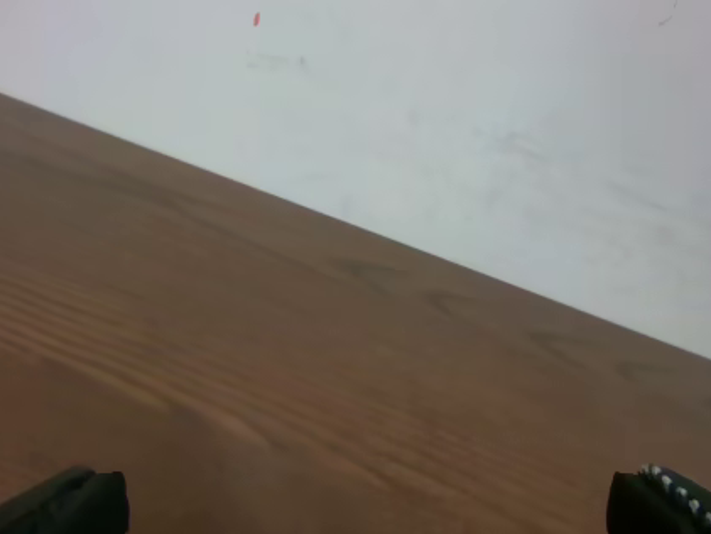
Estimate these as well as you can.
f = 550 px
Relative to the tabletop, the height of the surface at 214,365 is 0mm.
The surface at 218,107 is 71mm above the tabletop.
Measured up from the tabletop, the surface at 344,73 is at 148mm.
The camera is 244mm above the tabletop.
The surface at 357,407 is 0mm above the tabletop.
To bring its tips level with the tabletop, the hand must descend 169mm.
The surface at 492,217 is 65mm above the tabletop.
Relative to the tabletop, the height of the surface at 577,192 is 123mm.
